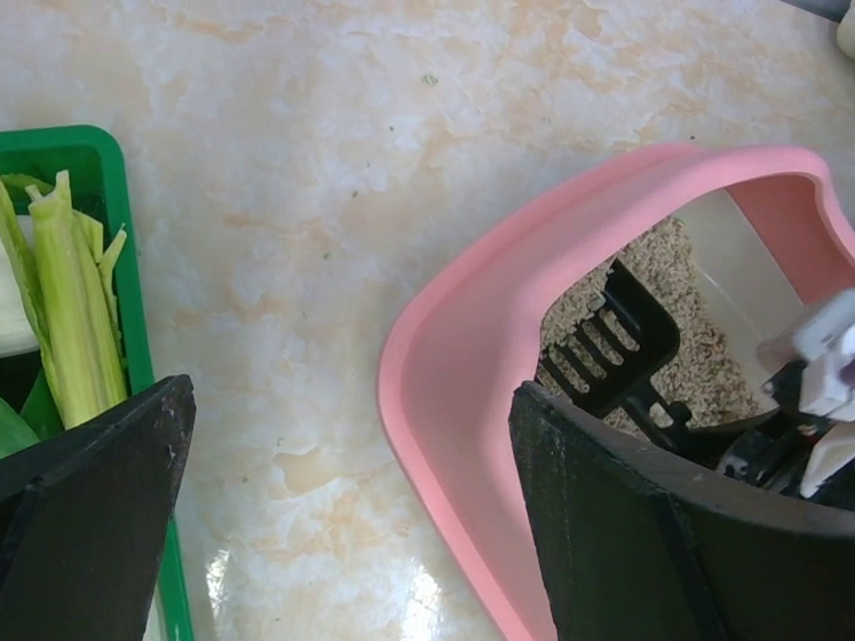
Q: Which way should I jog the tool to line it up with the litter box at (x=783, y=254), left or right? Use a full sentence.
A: The lateral correction needed for the litter box at (x=783, y=254) is to the right.
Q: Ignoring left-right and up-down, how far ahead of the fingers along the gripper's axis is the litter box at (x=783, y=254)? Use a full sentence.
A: Only counting the approach direction, the litter box at (x=783, y=254) is forward of the fingertip plane by 172 mm.
